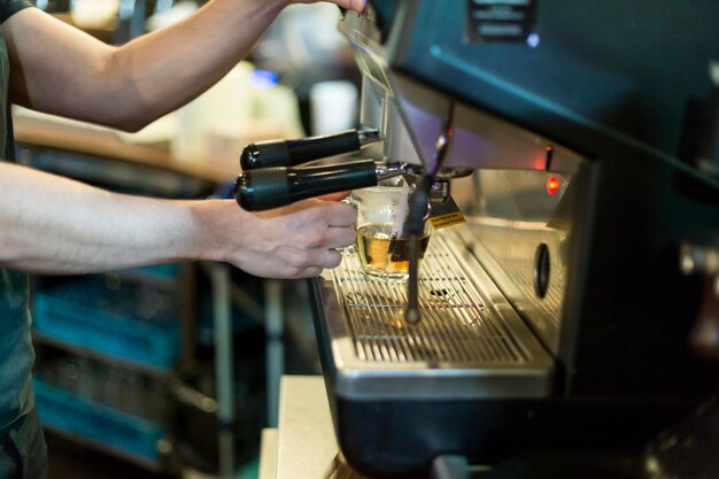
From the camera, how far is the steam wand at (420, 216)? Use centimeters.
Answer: 123.3 cm
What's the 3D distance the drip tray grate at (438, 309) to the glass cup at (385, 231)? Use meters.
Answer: 0.137 m
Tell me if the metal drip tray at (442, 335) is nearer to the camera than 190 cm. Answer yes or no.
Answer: Yes
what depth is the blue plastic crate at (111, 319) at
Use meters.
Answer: 2.677 m
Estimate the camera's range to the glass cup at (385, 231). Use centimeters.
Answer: 141.8 cm
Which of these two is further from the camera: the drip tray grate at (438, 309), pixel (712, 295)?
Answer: The drip tray grate at (438, 309)
